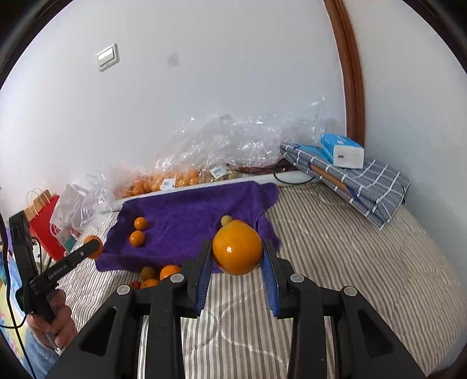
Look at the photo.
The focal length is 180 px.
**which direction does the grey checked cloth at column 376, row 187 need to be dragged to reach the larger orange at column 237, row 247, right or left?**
Left

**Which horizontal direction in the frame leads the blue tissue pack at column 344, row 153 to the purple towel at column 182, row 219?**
Left

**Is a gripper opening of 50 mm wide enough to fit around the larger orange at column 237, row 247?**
Yep

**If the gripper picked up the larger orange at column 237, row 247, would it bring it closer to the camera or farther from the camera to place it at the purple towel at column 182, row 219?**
Farther

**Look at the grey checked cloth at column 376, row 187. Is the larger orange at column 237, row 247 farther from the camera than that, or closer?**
Closer

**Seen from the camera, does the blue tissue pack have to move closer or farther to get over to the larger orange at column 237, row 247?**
Closer

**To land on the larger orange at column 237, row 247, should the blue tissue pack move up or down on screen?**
Down

